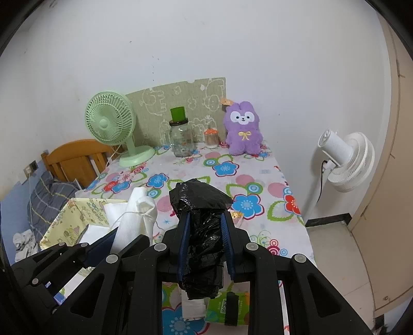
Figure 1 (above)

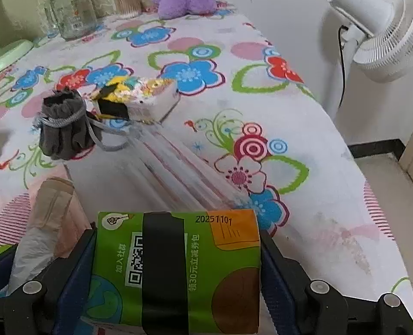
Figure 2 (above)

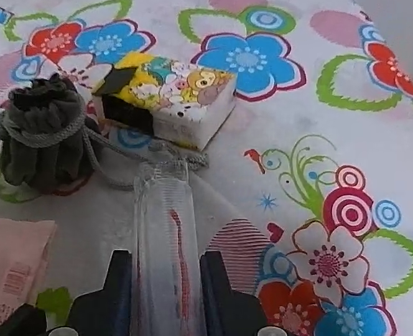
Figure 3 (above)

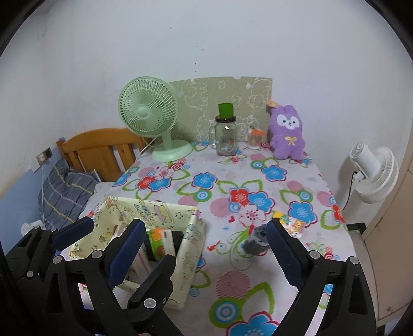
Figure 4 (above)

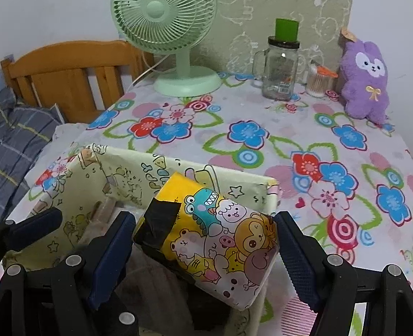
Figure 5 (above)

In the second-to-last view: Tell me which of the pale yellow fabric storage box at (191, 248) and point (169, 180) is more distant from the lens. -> Point (169, 180) is deeper.
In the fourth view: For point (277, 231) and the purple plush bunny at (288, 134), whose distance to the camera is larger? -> The purple plush bunny at (288, 134) is the farther one.
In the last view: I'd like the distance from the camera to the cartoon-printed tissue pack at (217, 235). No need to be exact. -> Close to 0.11 m.
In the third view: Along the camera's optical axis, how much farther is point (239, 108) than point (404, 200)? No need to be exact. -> Around 0.05 m deeper.
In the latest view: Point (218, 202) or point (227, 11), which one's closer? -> Point (218, 202) is in front.
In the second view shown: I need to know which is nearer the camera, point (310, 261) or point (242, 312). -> Point (242, 312) is closer.
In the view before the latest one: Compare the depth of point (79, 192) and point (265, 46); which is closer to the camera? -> Point (265, 46) is the nearer one.
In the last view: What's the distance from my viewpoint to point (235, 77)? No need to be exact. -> Point (235, 77) sits about 0.58 m away.
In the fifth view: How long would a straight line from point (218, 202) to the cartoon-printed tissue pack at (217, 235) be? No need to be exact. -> It's about 0.02 m.
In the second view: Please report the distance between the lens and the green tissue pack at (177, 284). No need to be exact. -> I'd estimate 0.09 m.
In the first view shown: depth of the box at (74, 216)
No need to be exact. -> Roughly 0.29 m.
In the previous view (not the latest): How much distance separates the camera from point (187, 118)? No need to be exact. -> Maybe 0.67 m.
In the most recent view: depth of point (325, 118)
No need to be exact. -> The depth is 0.43 m.
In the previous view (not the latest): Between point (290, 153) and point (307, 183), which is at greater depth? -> Point (290, 153) is more distant.
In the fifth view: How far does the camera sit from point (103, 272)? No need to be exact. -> Around 0.07 m.
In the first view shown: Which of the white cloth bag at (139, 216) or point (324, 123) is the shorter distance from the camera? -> It looks like the white cloth bag at (139, 216) is nearer.
